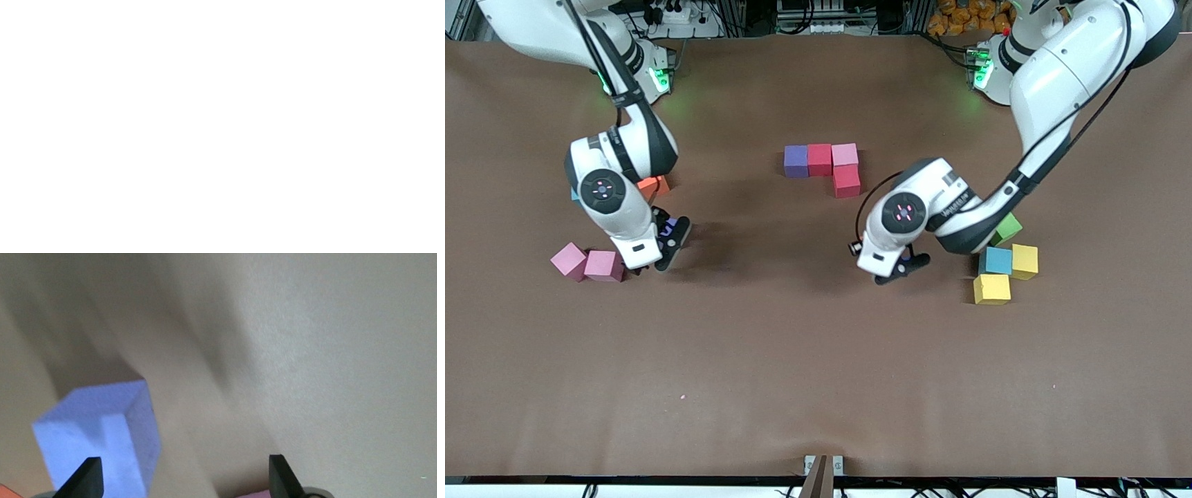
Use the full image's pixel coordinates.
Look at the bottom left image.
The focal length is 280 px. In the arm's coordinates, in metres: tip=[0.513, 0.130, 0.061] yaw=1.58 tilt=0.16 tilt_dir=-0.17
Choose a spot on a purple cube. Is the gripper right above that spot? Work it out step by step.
Purple cube: pixel (101, 446)
Going straight down, the gripper lands at: (193, 408)
Offset right in the image ≈ -0.052 m
Offset up in the image ≈ 0.004 m
Image right, in the arm's axes = (cos(yaw), sin(yaw)) = (cos(1.58), sin(1.58)) = (-0.009, 1.000)
Image up, in the arm's axes = (-sin(yaw), cos(yaw)) = (-1.000, -0.009)
Move = offset right × image right + offset up × image up = -0.052 × (-0.009, 1.000) + 0.004 × (-1.000, -0.009) = (-0.004, -0.052) m
New position = tip + move = (0.513, 0.130) + (-0.004, -0.052) = (0.509, 0.078) m
Distance to move = √((-0.004)² + (-0.052)²) = 0.052 m
Lined up (within 0.02 m)? 0.052 ≥ 0.02, so no
